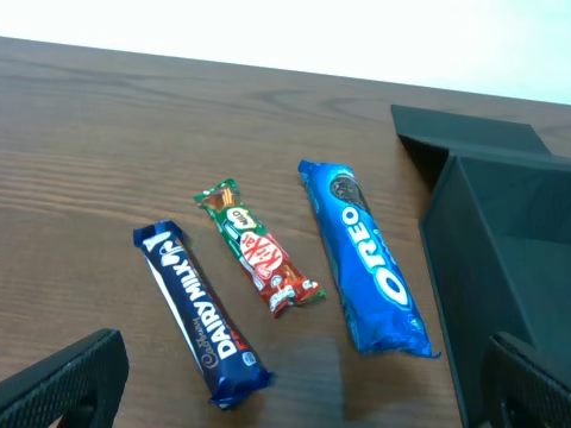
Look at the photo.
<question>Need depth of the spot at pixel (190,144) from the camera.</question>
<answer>Approximately 41.3 cm.</answer>
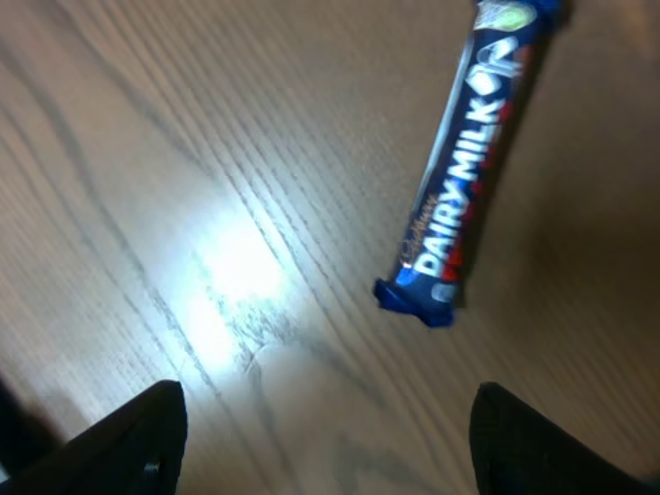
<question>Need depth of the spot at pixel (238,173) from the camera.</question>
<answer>Approximately 22.6 cm.</answer>
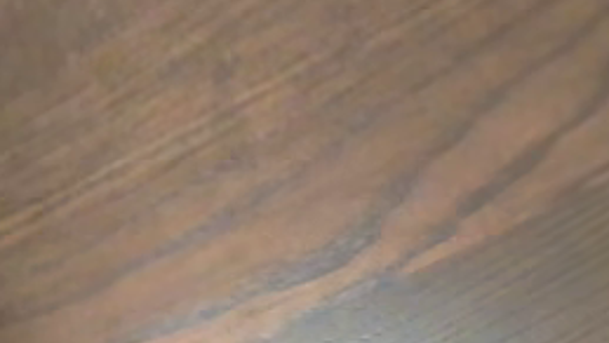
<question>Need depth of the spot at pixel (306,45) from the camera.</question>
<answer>Approximately 29.2 cm.</answer>
